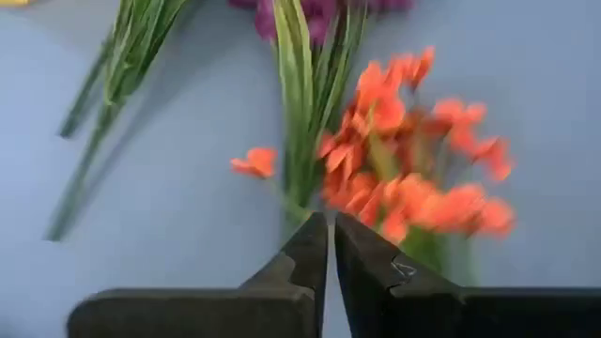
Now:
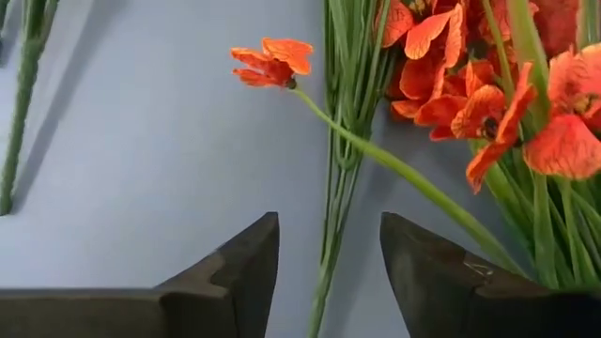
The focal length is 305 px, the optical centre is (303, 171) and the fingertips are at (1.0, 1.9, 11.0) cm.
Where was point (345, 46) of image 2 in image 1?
[294, 154]
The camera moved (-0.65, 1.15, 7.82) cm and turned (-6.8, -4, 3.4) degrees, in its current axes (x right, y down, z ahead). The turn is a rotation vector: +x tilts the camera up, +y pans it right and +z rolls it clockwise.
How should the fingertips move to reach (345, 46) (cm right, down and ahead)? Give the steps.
Same point in image 1: (294, 154)
Lens distortion: small
Corrected for the turn = (294, 154) rotated by (6.8, 4, -3.4) degrees = (313, 117)
Disparity in y = 117 − 46 = 71 px
Pixels from centre = 117 − 171 = -54 px
Depth = (focal length × move down − pixels from centre × move ahead) / disparity = (305 × 1.15 − (-54) × 7.82) / 71 = (350.75 − (-422.28)) / 71 = 773.03 / 71 = 10.9 cm
Right of the camera = (x − centre x) × depth / focal length = (345 − 303) × 10.9 / 305 = 1.5 cm
Down from the camera = (y − centre y) × depth / focal length = (46 − 171) × 10.9 / 305 = -4.5 cm
From the fingertips = (right, down, depth) − fingertips = (1.5, -4.5, 10.9) − (1.0, 1.9, 11.0) = (0.5, -6.4, -0.1) cm
Between the fingers? no
